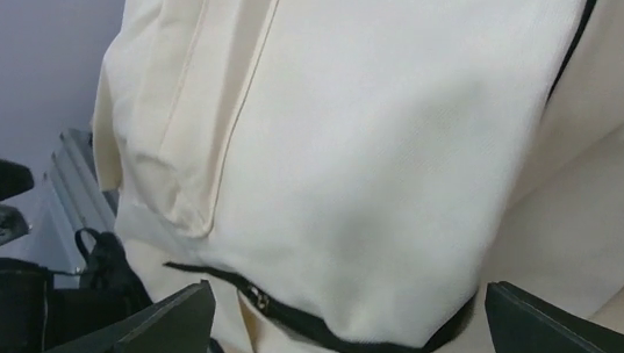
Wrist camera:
Depth to the spot at pixel column 267, row 53, please.
241 millimeters, roughly.
Does the spot at pixel column 112, row 319 appear closer to the camera than the spot at pixel column 567, row 36 in this picture? (yes/no)
No.
What is the distance between the camera and the spot at pixel column 604, row 253?
Somewhere near 192 millimeters.
Measure the spot at pixel column 112, row 319 to the spot at pixel column 468, row 283, straight line.
My estimate is 377 millimeters.
Please tell me whether the spot at pixel column 468, row 283 or the spot at pixel column 356, row 335 is farther from the camera.
Farther: the spot at pixel column 356, row 335
camera to the spot at pixel column 603, row 305 distance pls
The camera is 210 millimeters from the spot at pixel column 603, row 305.
Give the 3D distance separating the spot at pixel column 604, row 253 and the spot at pixel column 567, row 36.
I get 112 millimeters.
